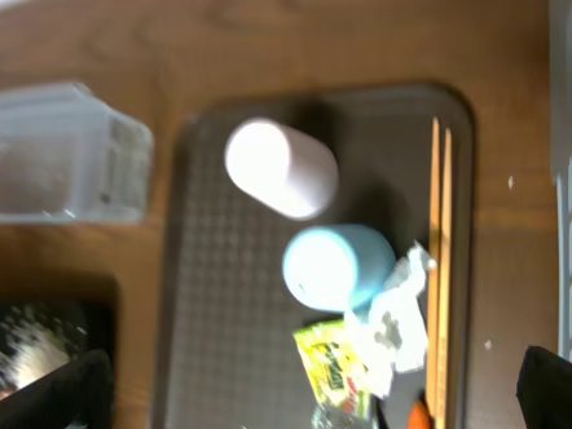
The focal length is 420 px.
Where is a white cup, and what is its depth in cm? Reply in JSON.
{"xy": [282, 168], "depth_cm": 31.3}
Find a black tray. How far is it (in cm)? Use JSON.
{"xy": [233, 406], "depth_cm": 40.0}
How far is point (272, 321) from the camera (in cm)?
39.4
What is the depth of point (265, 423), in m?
0.39
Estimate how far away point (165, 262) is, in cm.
44.9
